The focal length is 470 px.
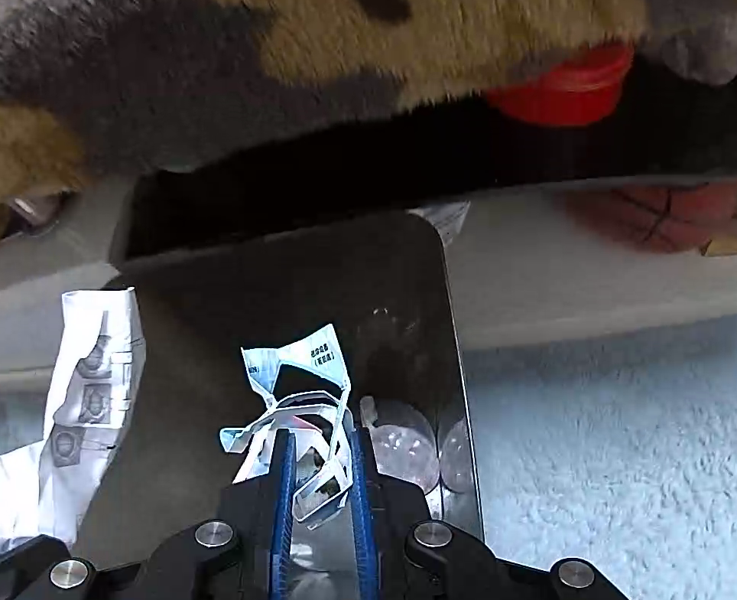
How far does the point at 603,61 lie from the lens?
0.209m

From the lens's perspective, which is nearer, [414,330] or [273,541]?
[273,541]

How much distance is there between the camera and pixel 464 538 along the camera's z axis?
7.8 cm

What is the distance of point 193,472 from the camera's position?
0.192 m

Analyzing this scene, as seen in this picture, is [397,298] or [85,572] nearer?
[85,572]

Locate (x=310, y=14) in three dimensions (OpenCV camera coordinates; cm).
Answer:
(-1.4, -8.1, 11.5)

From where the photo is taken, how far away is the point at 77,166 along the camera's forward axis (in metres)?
0.154

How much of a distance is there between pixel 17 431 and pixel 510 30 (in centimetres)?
66.8

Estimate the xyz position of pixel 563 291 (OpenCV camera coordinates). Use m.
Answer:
(0.166, -0.009, 0.376)

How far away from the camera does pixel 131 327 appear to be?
13.9 cm

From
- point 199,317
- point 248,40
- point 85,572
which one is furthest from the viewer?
point 199,317

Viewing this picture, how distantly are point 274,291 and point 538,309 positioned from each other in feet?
0.840

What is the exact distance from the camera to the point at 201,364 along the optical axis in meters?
0.211

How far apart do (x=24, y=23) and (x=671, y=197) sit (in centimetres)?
35.6

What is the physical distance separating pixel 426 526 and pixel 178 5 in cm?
14.1

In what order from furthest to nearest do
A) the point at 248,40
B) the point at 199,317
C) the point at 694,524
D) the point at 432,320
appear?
the point at 694,524, the point at 199,317, the point at 432,320, the point at 248,40

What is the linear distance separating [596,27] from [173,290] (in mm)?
225

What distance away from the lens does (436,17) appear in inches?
4.67

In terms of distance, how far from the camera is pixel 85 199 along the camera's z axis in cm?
29.3

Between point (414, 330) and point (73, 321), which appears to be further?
point (414, 330)

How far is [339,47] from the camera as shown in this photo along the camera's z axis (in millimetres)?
127

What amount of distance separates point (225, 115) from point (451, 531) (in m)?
0.140

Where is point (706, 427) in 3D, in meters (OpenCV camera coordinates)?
(0.320, 0.110, 0.344)
